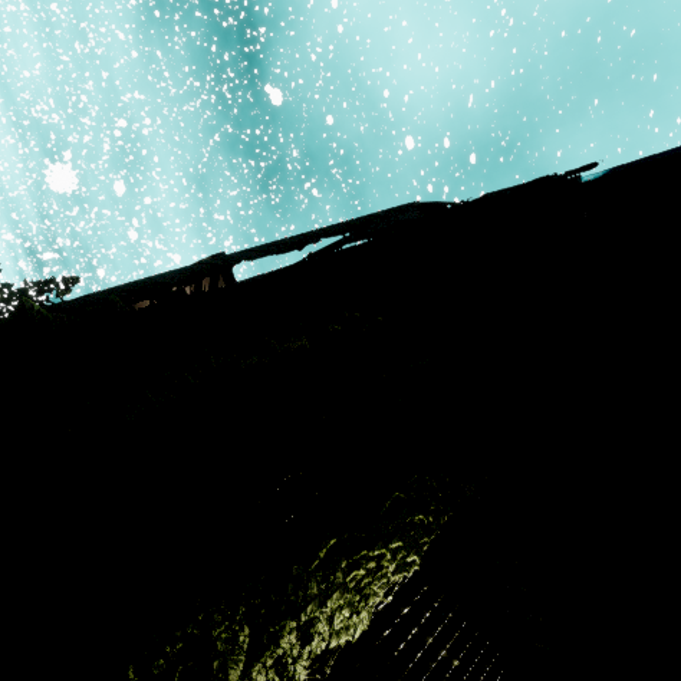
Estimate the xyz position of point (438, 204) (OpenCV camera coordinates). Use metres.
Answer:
(0.66, -0.88, 2.99)

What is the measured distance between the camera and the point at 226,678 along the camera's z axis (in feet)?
5.83

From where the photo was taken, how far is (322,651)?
228cm

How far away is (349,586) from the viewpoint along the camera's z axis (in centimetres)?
218

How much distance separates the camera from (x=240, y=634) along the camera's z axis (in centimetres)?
183

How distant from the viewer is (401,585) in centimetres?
264

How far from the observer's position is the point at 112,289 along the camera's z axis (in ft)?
6.33

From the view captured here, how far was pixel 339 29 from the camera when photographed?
38.9ft

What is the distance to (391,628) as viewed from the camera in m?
2.57

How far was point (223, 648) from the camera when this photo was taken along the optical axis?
179cm
